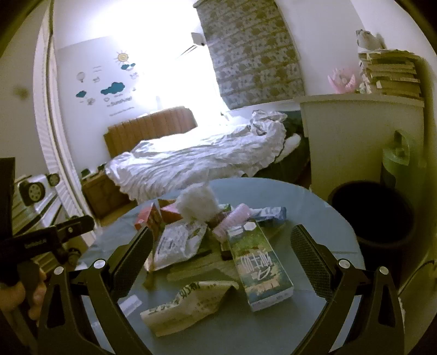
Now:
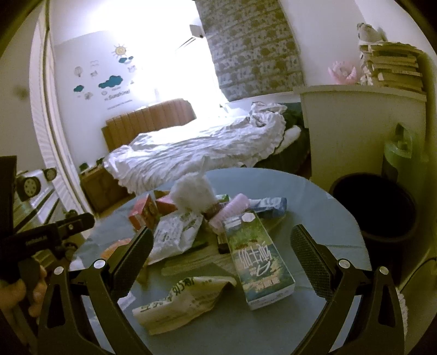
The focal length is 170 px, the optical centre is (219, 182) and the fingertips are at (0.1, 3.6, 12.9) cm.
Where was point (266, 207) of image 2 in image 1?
[266, 216]
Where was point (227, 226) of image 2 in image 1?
[230, 234]
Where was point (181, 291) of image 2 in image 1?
[187, 294]
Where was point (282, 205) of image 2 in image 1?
[281, 214]
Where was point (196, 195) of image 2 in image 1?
[200, 205]
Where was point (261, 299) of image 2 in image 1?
[262, 301]
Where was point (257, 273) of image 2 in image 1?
[258, 277]
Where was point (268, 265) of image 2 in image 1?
[268, 269]
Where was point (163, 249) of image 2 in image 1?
[169, 256]
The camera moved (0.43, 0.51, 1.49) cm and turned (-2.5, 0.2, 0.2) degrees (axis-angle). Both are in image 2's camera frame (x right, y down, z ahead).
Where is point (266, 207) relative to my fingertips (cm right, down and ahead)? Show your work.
Same point in image 1: (266, 216)
Lens distortion: small
Without the rotation = (266, 216) rotated by (2.5, -0.2, -0.2) degrees = (265, 208)
Disparity in x = 265 - 266 = -1 px, too small to triangulate
Estimated depth ≈ 26.5 cm
Right of the camera ≈ 7.5 cm
Down from the camera ≈ 4.0 cm
From the fingertips = (right, down, depth) - fingertips = (7.5, 4.0, 26.5) - (0.1, 3.6, 12.9) = (7.4, 0.4, 13.6) cm
Would closing now pinch that exact spot? no
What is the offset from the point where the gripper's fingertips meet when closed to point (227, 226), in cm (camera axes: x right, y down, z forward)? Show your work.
Same point in image 1: (230, 234)
Lens distortion: small
Without the rotation = (230, 234) rotated by (2.5, -0.2, -0.2) degrees = (229, 226)
Disparity in x = 229 - 227 = 2 px, too small to triangulate
Estimated depth ≈ 21.3 cm
Right of the camera = (x - centre x) * depth / focal length = (227 - 219) * 21.3 / 170 = 1.0 cm
Down from the camera = (y - centre y) * depth / focal length = (226 - 182) * 21.3 / 170 = 5.5 cm
From the fingertips = (right, down, depth) - fingertips = (1.0, 5.5, 21.3) - (0.1, 3.6, 12.9) = (0.9, 1.9, 8.4) cm
Would closing now pinch that exact spot? no
